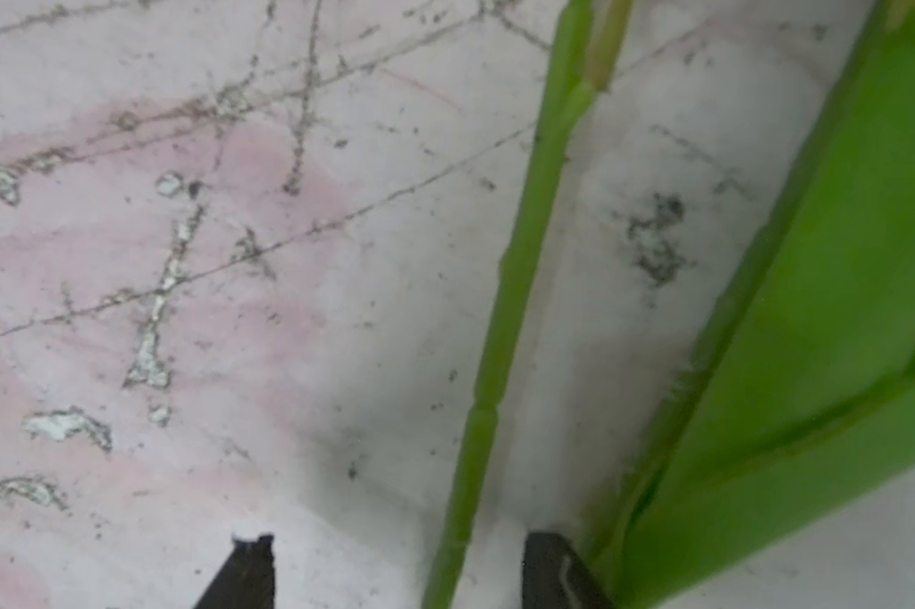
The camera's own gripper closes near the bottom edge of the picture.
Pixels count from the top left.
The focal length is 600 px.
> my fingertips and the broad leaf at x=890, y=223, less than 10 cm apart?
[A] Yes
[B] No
[A] Yes
